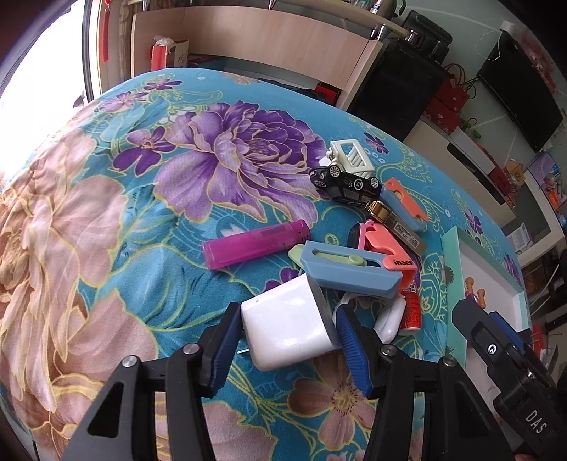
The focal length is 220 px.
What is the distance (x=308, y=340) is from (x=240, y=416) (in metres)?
0.071

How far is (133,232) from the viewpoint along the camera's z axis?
0.433 ft

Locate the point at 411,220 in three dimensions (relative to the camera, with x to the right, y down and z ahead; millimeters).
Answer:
(140, -34, 215)

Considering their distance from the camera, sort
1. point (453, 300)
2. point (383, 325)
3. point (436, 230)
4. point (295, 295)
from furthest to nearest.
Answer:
1. point (436, 230)
2. point (453, 300)
3. point (383, 325)
4. point (295, 295)

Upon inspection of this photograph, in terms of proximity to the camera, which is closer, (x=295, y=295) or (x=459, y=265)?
(x=295, y=295)

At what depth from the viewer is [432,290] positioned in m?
0.197

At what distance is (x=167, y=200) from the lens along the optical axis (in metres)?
0.153

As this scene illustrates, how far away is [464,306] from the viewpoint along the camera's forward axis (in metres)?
0.096

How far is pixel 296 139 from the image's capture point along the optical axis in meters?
0.242

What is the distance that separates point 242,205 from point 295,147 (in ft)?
0.373

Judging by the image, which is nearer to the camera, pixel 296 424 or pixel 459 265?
pixel 296 424

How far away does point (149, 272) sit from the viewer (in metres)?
0.124

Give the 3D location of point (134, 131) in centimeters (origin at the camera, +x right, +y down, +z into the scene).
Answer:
(-17.4, -13.5, 17.4)

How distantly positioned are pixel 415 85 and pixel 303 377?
131.5cm

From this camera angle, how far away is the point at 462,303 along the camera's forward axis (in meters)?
0.098

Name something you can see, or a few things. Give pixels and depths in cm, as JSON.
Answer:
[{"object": "floral blanket", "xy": [142, 213], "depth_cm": 14.1}, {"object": "magenta lighter", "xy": [257, 243], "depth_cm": 15.1}, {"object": "white charger block", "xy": [287, 328], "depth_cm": 9.7}]

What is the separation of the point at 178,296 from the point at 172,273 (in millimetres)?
17

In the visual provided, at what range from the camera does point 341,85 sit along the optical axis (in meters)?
1.032
